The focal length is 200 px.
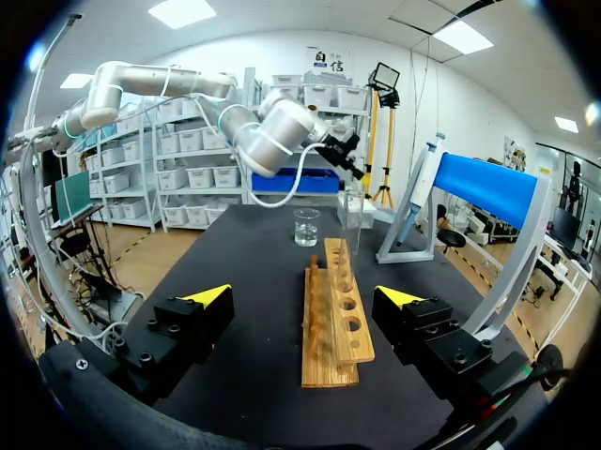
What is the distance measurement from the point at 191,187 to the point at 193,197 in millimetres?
409

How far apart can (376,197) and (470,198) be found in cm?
192.1

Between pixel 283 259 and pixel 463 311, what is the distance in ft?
1.344

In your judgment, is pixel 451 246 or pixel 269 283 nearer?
pixel 269 283

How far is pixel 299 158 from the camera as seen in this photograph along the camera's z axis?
2.346m

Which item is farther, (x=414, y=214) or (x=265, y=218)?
(x=265, y=218)

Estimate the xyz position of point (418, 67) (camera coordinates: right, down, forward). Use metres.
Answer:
(1.578, -2.119, 1.784)

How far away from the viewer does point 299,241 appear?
0.500 meters

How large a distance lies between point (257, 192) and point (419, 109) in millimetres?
2360

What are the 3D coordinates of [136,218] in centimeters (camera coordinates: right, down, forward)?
(-243.1, -1.0, 211.0)

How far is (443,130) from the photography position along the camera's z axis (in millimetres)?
2130

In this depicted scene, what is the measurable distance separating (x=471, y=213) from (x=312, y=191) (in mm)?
2483

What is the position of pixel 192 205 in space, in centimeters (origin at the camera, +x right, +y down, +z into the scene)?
(-132.1, -16.3, 206.3)

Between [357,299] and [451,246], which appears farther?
[451,246]

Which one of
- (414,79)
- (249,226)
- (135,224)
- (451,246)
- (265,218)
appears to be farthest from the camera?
(135,224)

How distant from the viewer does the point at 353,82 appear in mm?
1953

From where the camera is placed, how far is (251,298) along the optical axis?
1.056ft

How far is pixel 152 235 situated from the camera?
1974 millimetres

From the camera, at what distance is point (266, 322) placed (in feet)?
0.897

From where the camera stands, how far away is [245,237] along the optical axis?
20.95 inches

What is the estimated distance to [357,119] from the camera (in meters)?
1.949

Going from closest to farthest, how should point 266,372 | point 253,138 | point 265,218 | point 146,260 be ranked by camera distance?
point 266,372 → point 253,138 → point 265,218 → point 146,260

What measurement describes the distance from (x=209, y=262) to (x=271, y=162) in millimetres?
272
